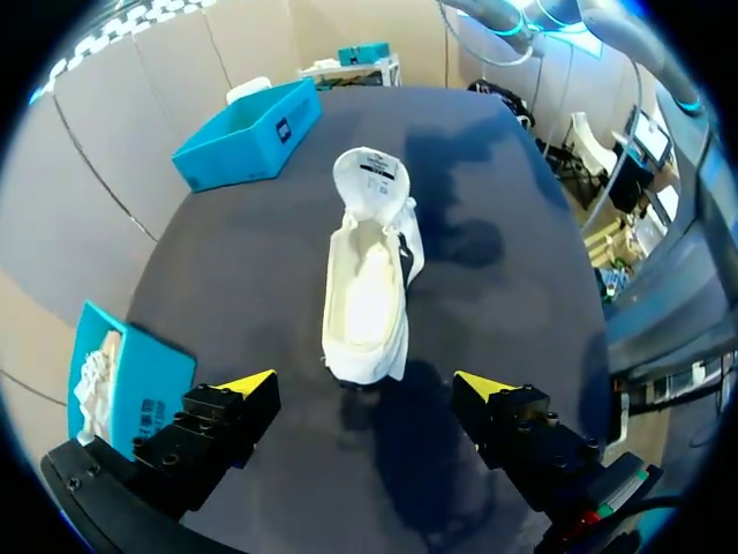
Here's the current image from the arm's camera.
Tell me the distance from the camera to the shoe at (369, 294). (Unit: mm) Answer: ~289mm
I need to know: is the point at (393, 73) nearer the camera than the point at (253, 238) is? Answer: Nope
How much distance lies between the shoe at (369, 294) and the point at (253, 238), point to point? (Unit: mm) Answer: ~258mm
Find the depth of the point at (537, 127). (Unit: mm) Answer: ~1407mm
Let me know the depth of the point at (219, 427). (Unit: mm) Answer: ~55mm
